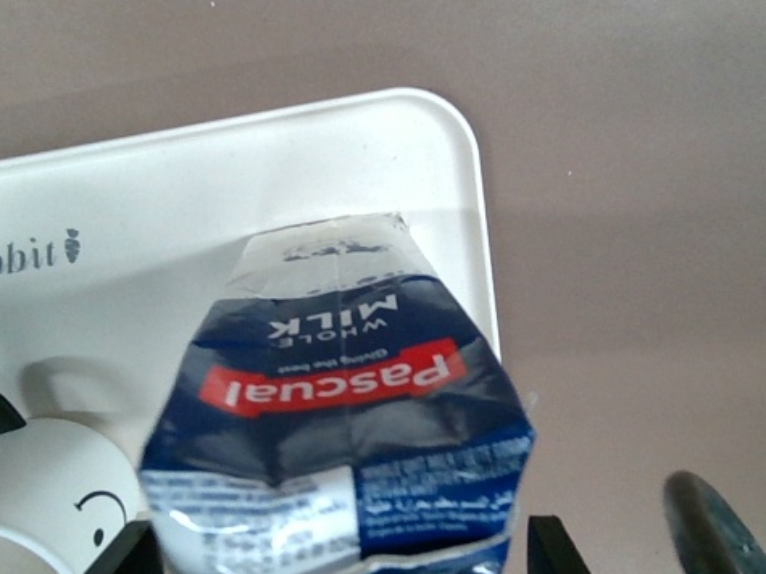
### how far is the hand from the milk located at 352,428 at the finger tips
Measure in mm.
about 51 millimetres

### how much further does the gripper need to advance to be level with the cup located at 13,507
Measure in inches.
about 3.2 inches

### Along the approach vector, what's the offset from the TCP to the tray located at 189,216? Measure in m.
about 0.129 metres

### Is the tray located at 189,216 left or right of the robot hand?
left

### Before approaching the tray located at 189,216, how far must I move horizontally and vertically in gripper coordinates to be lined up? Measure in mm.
left: 77 millimetres, then up: 83 millimetres

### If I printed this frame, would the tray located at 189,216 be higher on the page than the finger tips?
yes

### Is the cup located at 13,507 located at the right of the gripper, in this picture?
no

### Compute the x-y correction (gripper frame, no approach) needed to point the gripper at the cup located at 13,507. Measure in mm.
left: 138 millimetres, then down: 32 millimetres

